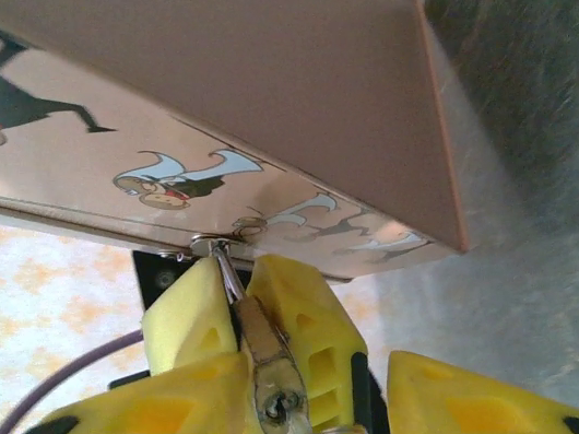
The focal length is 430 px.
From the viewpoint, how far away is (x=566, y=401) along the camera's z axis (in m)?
0.18

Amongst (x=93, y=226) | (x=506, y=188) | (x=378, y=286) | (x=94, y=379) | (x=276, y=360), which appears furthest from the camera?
(x=94, y=379)

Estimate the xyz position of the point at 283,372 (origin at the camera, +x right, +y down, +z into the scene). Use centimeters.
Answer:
(-0.1, 3.4, 9.5)

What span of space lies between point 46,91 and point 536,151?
178mm

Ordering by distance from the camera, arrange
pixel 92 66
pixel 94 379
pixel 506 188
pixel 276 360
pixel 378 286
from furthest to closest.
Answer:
pixel 94 379
pixel 378 286
pixel 506 188
pixel 276 360
pixel 92 66

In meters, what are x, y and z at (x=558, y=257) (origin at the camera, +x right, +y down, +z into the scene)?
(0.113, 0.017, 0.172)

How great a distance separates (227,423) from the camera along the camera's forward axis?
0.08 m

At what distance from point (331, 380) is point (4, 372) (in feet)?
2.48

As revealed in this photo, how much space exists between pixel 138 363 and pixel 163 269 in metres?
0.56

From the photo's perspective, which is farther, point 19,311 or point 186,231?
point 19,311

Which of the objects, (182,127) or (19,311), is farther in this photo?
(19,311)

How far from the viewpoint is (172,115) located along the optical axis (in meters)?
0.08

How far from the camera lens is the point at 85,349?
2.267 ft

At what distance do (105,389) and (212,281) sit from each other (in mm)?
686

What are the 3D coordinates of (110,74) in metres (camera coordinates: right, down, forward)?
(-0.031, -0.024, 0.074)

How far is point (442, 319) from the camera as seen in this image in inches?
13.23

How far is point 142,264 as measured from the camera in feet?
0.64

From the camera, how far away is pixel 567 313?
6.78 inches

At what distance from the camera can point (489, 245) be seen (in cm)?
23.3

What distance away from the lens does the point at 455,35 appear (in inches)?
9.17

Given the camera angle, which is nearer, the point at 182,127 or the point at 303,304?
the point at 182,127

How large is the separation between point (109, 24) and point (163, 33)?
0.038ft

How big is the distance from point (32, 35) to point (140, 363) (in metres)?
0.70
